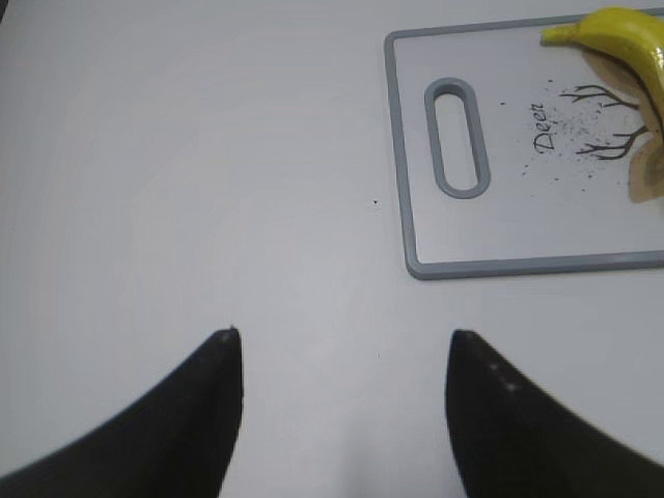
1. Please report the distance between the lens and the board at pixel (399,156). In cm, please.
39.7 centimetres
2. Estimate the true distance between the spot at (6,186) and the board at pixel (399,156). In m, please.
0.319 metres
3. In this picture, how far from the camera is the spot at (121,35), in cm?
48.4 centimetres
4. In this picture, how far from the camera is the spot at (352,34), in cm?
46.2 centimetres
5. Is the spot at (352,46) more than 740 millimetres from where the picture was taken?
no
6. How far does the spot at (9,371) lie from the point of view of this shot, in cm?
34.9 centimetres
